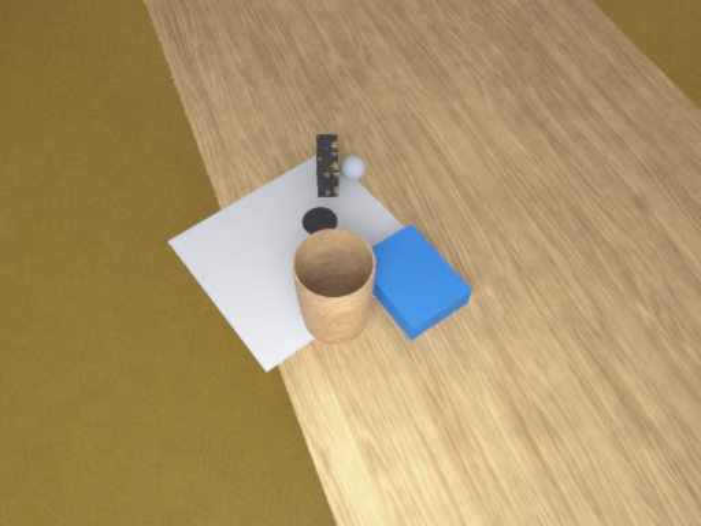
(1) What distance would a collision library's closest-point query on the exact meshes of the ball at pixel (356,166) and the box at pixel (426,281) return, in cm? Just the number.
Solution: 17
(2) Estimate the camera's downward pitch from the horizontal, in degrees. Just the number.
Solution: 58
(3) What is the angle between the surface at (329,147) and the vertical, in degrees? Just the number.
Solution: 90
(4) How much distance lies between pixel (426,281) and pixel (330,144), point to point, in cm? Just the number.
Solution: 37
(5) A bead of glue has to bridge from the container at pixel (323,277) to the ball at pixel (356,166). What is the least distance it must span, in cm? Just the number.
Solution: 25
